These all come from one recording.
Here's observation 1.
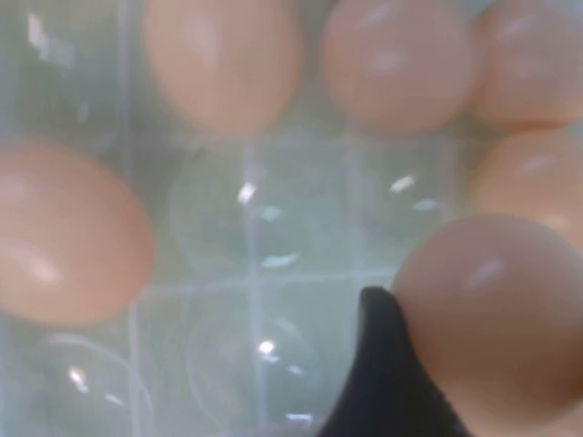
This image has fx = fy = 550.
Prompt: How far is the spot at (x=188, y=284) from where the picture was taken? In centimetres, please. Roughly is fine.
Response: about 19 centimeters

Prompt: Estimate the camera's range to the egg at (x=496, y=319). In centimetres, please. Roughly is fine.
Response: about 10 centimeters

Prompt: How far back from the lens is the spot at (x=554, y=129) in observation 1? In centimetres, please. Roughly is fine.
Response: about 20 centimeters

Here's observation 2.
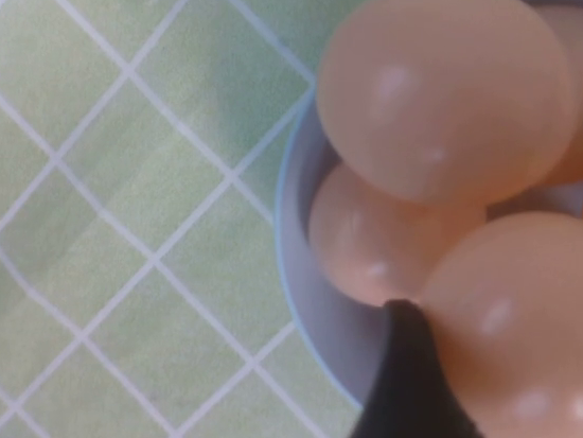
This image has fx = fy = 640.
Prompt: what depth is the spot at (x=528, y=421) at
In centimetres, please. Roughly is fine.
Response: about 10 centimeters

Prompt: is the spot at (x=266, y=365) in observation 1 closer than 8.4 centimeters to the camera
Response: no

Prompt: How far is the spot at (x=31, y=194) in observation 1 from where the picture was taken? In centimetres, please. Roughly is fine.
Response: about 14 centimeters

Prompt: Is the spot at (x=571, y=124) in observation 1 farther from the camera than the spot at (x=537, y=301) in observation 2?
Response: yes

